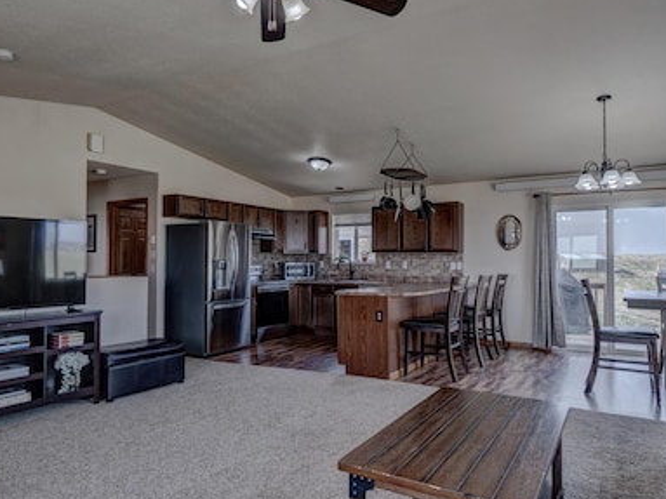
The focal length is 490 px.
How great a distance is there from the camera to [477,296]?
214 inches

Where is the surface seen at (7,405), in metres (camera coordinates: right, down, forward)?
(-2.35, 1.13, 3.59)

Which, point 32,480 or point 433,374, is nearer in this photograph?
point 32,480

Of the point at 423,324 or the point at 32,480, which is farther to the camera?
the point at 423,324

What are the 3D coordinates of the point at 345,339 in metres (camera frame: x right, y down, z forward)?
(0.13, 0.93, 5.05)

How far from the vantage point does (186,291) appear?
5.92 meters

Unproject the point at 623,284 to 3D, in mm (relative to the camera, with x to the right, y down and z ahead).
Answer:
(3630, 436, 6073)

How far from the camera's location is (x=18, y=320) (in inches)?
148

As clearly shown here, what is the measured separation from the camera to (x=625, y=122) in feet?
15.2

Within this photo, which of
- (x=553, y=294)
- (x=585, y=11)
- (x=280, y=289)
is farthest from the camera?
(x=280, y=289)

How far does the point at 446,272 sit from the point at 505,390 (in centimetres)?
291

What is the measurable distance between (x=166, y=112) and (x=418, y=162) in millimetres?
3019

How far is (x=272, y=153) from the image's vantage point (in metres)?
6.26

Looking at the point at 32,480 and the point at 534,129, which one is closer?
the point at 32,480

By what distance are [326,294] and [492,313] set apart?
2.56m

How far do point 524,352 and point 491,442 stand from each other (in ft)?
15.3

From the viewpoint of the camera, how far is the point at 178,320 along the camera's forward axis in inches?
237

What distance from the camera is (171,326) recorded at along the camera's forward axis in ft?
20.0

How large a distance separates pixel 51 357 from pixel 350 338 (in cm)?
266

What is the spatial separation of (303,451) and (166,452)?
0.84 meters

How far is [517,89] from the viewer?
4.16 meters

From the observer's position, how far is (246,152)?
20.5 feet

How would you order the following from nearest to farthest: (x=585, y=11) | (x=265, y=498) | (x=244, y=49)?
(x=265, y=498) → (x=585, y=11) → (x=244, y=49)
